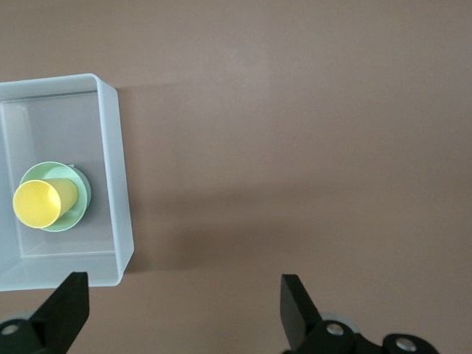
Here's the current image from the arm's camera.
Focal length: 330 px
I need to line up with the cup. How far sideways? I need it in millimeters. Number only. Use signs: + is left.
259
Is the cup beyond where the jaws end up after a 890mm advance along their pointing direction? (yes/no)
no
